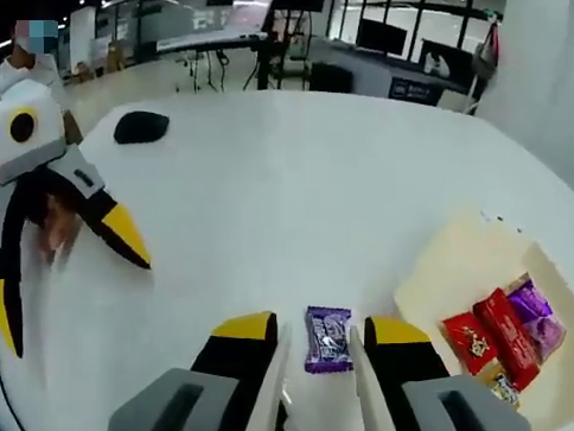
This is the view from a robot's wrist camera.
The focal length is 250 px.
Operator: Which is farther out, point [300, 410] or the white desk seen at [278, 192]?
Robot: the white desk seen at [278, 192]
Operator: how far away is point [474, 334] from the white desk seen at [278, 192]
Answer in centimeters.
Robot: 20.8cm
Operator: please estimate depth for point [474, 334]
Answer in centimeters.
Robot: 11.7cm
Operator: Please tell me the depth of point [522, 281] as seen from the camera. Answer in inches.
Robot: 5.6in
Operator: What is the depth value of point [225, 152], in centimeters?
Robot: 29.7cm
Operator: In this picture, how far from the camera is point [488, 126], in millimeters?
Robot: 631mm
